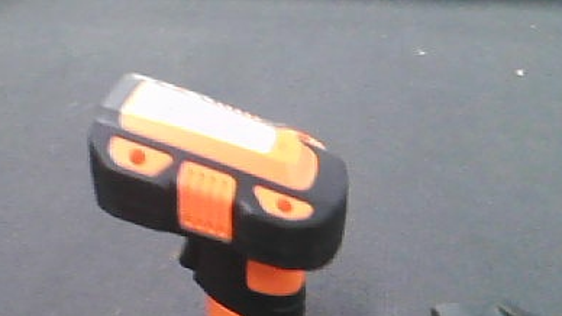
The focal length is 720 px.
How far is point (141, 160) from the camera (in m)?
0.27
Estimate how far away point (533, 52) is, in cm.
71.0
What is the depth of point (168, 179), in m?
0.26
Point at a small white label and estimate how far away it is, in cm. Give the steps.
Position in the image: (157, 100)
Opposite edges: (132, 95), (275, 136)
Size in the image = √((275 - 132)² + (136 - 95)²) = 149 px
Real size ≈ 5.9 cm
Depth = focal length · real size / size in the image = 720 · 5.9 / 149 = 28.5 cm
